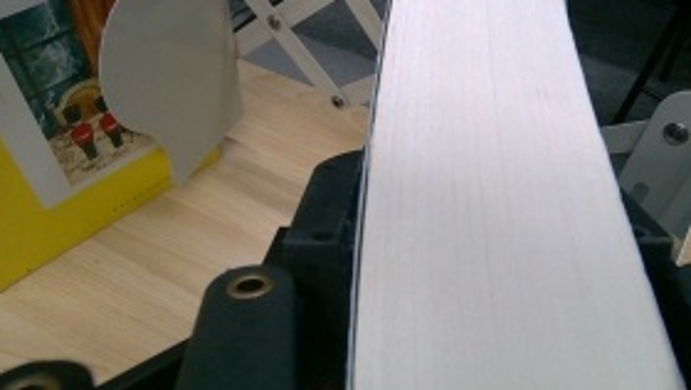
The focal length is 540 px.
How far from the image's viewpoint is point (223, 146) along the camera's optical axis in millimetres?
393

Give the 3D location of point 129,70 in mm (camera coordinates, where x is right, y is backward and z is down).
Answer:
(-107, -276, -63)

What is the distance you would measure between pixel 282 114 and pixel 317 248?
1.143ft

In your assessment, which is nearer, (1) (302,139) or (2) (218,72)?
(2) (218,72)

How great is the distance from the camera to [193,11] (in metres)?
0.291

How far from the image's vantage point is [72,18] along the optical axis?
0.246m

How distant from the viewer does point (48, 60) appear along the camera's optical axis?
25.0 cm

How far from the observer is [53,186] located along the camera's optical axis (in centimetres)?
29.8

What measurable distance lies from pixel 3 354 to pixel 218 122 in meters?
0.167

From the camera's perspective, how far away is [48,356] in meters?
0.299

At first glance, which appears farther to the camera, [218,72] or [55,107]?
[218,72]

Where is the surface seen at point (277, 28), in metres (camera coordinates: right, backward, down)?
(-0.040, -0.319, -0.099)

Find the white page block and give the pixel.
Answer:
(489, 166)

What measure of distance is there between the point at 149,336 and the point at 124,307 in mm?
24

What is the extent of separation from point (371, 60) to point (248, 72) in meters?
1.101

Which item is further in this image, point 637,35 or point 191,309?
point 637,35

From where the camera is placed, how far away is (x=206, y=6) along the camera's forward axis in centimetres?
29.9

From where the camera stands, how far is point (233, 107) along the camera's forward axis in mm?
367
